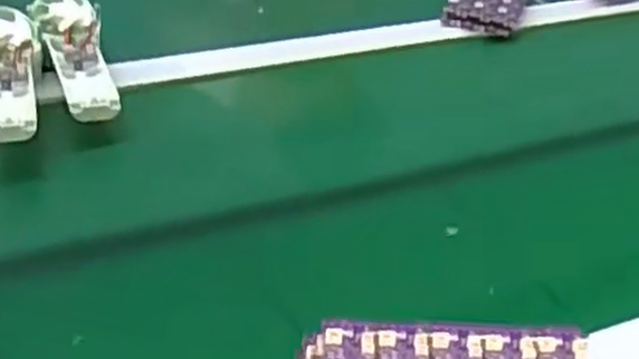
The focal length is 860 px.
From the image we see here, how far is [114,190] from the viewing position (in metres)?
0.798

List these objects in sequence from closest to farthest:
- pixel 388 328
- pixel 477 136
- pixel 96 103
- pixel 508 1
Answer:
1. pixel 388 328
2. pixel 96 103
3. pixel 508 1
4. pixel 477 136

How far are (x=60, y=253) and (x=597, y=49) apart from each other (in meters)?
0.836

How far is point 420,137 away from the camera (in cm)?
112.6

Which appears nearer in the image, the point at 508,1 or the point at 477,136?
the point at 508,1

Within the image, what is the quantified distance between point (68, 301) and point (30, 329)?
2.9 centimetres

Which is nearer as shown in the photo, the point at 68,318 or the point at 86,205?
the point at 68,318

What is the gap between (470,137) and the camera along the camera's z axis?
3.675ft

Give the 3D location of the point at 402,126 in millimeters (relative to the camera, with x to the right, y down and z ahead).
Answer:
(106, -68, 1112)

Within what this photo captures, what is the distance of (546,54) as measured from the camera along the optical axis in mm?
1100

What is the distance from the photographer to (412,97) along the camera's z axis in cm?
108.7

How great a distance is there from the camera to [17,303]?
1.762 ft

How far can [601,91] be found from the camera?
1.205 metres

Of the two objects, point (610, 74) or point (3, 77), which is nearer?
point (3, 77)

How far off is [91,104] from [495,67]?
562 mm

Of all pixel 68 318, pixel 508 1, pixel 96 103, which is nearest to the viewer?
pixel 68 318

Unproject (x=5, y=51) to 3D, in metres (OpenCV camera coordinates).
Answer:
(-0.263, -0.107, 0.716)

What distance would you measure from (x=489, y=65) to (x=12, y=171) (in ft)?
1.985

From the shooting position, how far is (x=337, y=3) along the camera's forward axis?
1.158 meters

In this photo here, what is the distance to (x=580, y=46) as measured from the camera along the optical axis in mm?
1127

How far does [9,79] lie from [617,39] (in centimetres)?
82.2

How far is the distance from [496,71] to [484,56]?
2.9cm

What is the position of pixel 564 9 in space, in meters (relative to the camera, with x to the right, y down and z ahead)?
(0.277, -0.193, 0.991)
